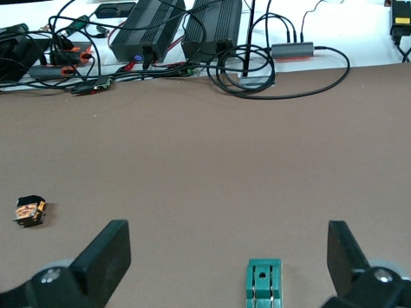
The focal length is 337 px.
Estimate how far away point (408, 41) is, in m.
0.764
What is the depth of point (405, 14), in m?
0.785
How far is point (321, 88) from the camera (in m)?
0.687
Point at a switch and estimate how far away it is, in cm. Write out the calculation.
Pixel: (264, 290)
Endpoints: (246, 290), (280, 290)
Span in pixels = 280 - 246 = 34 px
True span ≈ 4.2 cm
Distance = focal length * true span / span in pixels = 337 * 4.2 / 34 = 41.6 cm
